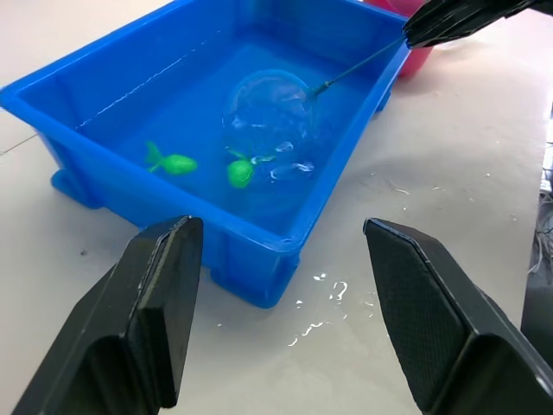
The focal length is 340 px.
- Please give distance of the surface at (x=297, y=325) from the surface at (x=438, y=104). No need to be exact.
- 310 millimeters
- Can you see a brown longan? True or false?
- false
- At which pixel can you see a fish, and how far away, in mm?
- (x=240, y=171), 226 millimeters
